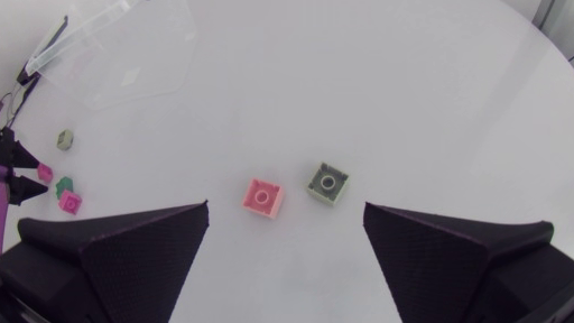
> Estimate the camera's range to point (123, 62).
43.4 centimetres
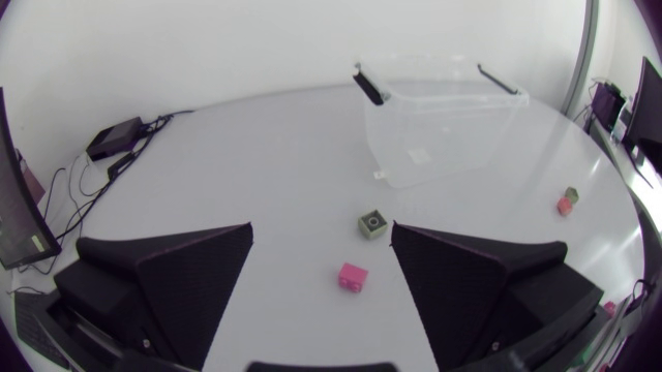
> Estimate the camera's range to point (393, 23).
55.6 centimetres
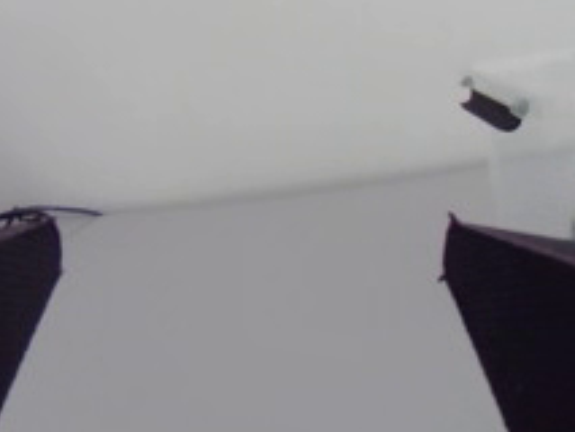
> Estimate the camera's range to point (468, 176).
76.3 centimetres
